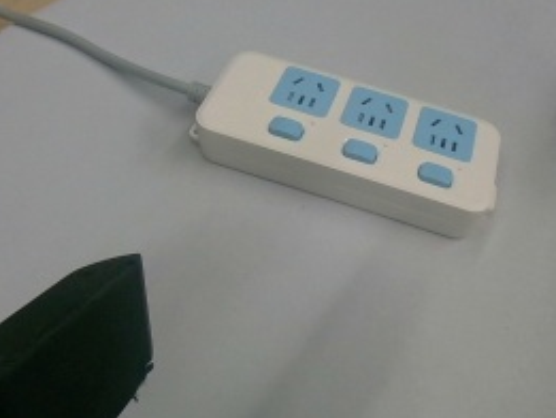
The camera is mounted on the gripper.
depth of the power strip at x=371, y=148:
9.8in
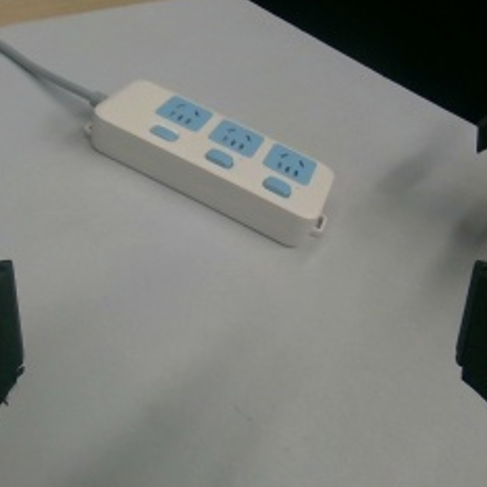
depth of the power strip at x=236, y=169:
11.7in
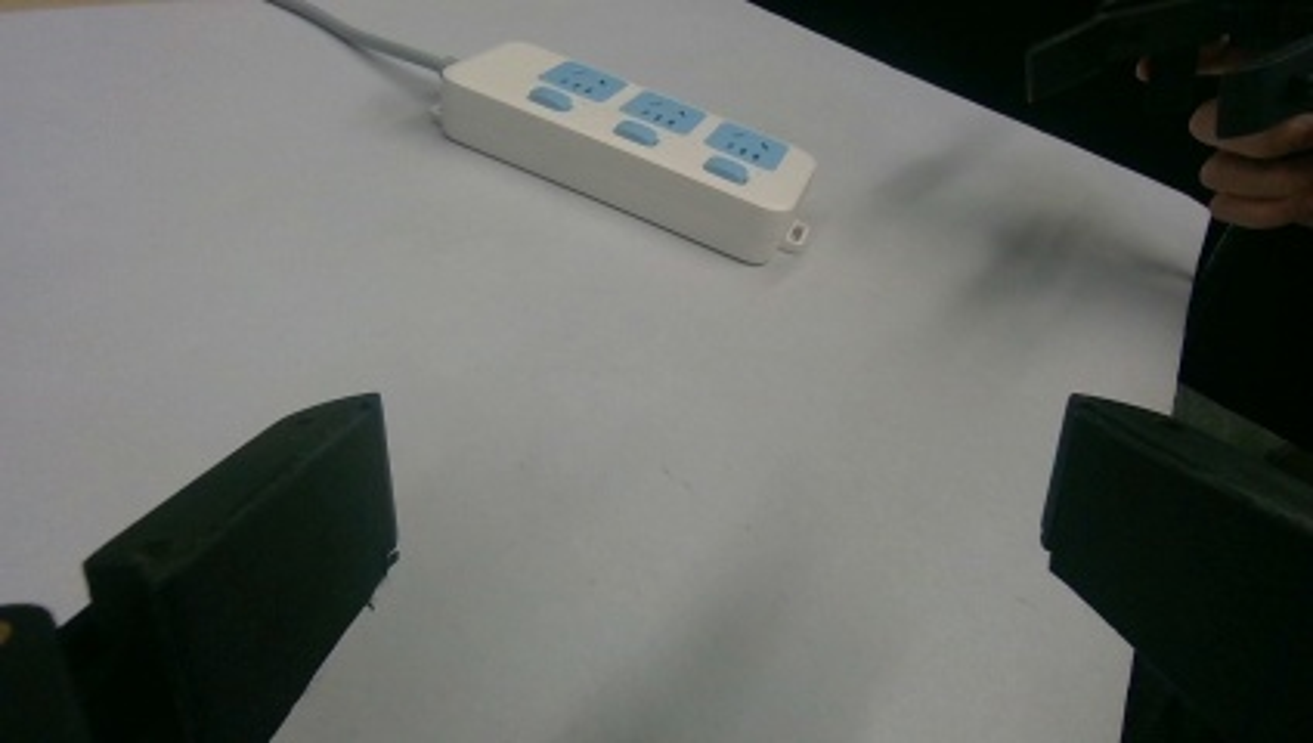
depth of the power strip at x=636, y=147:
11.1in
